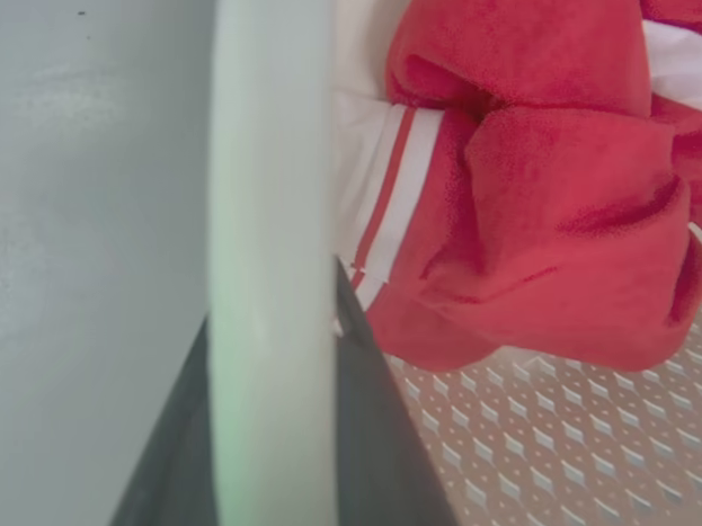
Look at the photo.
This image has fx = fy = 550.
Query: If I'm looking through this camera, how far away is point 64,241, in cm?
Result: 20.3 cm
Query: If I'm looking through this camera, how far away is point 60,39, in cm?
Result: 18.0 cm
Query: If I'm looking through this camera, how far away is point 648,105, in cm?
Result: 16.3 cm
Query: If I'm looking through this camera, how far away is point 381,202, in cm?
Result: 17.6 cm
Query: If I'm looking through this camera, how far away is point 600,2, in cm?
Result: 14.6 cm
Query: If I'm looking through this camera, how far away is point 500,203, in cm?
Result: 15.3 cm
